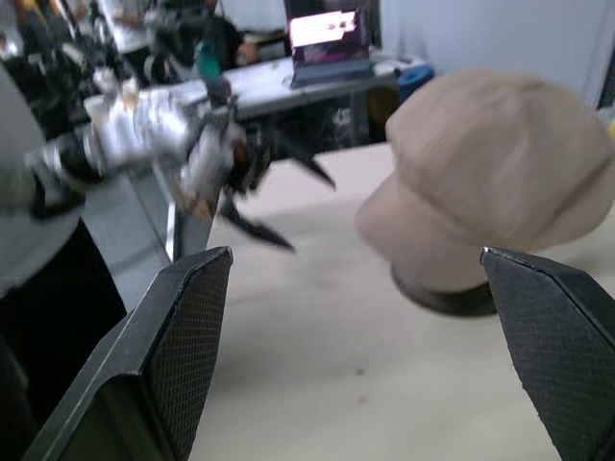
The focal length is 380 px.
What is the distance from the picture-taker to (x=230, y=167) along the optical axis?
410 mm

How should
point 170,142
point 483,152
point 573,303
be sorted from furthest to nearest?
point 170,142
point 483,152
point 573,303

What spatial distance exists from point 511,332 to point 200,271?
75 mm

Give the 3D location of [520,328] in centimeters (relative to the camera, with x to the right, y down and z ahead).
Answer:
(5.0, 2.3, 8.7)

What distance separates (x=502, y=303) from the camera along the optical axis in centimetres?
9.5

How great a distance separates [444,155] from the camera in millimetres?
294

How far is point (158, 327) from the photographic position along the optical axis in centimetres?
6.3

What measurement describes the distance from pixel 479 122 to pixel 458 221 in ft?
0.259

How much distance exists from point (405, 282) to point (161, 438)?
15.51 inches

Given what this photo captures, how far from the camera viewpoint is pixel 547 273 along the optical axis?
0.249 ft

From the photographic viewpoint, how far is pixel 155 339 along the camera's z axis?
0.199ft

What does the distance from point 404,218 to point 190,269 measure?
304 mm

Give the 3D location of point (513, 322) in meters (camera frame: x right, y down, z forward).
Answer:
(0.050, 0.022, 0.090)

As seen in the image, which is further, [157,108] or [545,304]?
[157,108]

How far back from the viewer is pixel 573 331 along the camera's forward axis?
6.8cm

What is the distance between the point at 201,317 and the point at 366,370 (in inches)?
12.41

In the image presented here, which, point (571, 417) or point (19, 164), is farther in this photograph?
point (19, 164)

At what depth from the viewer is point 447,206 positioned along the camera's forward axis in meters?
0.309

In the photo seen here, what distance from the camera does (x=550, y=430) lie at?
75 mm

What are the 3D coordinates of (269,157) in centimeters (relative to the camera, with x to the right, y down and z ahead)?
(-3.9, -8.5, 44.6)

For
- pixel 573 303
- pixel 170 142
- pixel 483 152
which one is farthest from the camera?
pixel 170 142

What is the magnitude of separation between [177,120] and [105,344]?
396 millimetres

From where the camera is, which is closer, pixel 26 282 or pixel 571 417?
pixel 571 417
